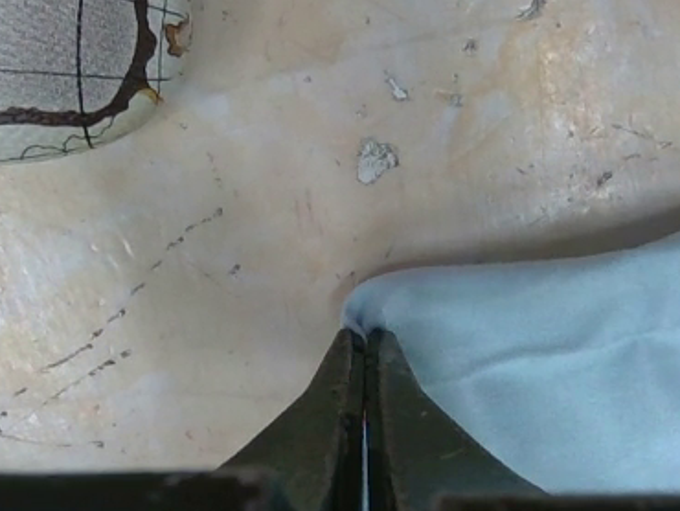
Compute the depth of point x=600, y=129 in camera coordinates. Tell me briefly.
Looking through the camera, point x=600, y=129 is about 14.5 centimeters away.

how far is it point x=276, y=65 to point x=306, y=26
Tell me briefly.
distance from point x=276, y=65 to point x=306, y=26 is roughly 0.9 centimeters

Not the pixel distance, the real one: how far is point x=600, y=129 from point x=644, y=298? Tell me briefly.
The distance from point x=600, y=129 to point x=644, y=298 is 3.7 centimeters.

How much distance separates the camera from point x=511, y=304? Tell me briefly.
The distance between the lens and point x=511, y=304 is 14.8 centimeters.

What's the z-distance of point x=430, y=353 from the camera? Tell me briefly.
Point x=430, y=353 sits 15.1 centimeters from the camera.

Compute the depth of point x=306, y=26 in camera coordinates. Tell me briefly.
Looking through the camera, point x=306, y=26 is about 13.9 centimeters away.

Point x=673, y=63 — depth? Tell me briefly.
From the lens, point x=673, y=63 is about 14.3 centimeters away.

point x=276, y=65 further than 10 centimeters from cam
yes

